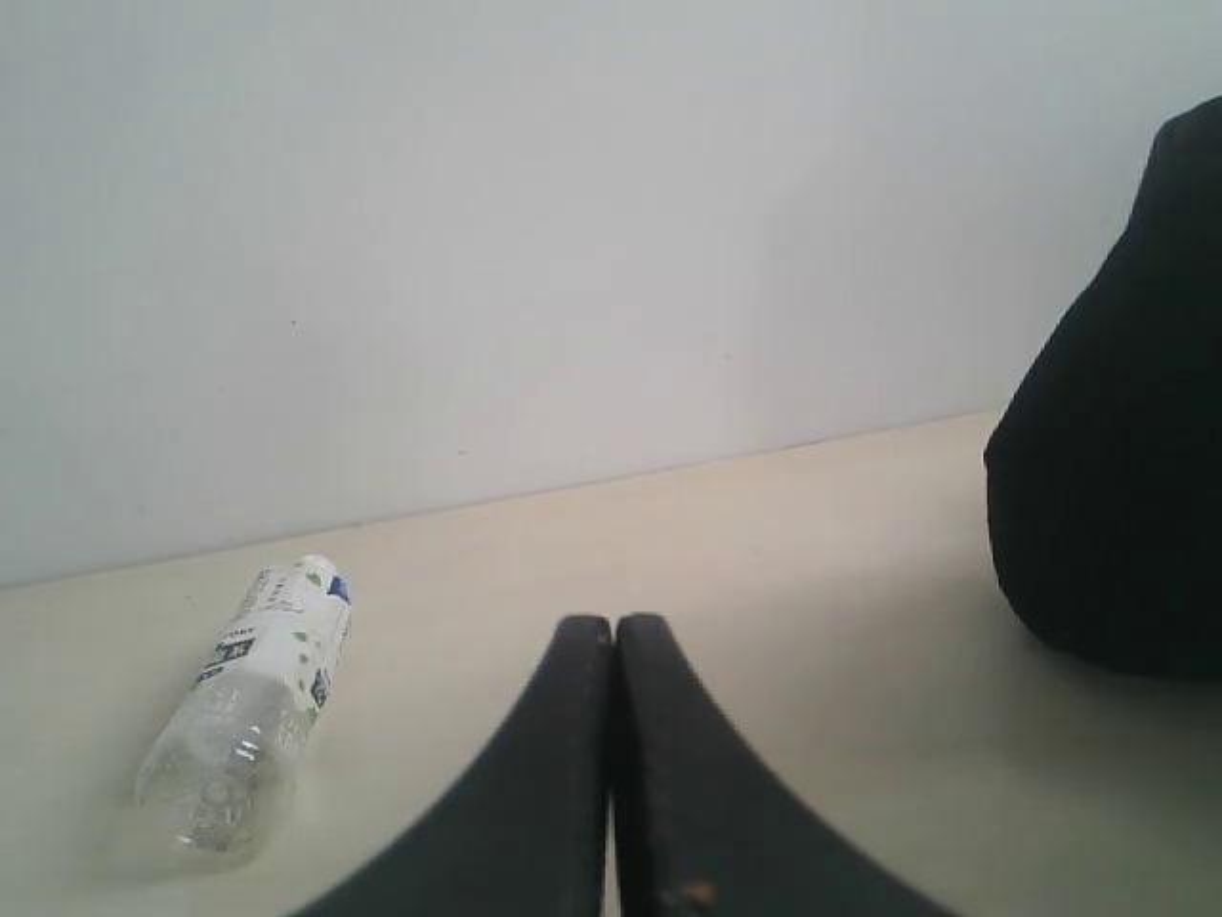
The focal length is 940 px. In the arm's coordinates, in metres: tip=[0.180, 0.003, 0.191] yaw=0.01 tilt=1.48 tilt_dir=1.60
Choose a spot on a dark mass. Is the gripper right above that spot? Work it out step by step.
Dark mass: pixel (1125, 419)
Where the gripper would land: below the picture
Gap right in the picture ≈ 0.167 m
Gap up in the picture ≈ 0.207 m
Picture right, in the arm's axes = (cos(yaw), sin(yaw)) = (cos(0.01), sin(0.01)) = (1.000, 0.010)
Picture up, in the arm's axes = (-sin(yaw), cos(yaw)) = (-0.010, 1.000)
Move = gap right * picture right + gap up * picture up = 0.167 * (1.000, 0.010) + 0.207 * (-0.010, 1.000) = (0.165, 0.209) m
Target = tip + move = (0.180, 0.003) + (0.165, 0.209) = (0.345, 0.212) m
Distance to move = sqrt(0.165^2 + 0.209^2) = 0.266 m
Lined up (within 0.02 m)? 0.266 >= 0.02, so no
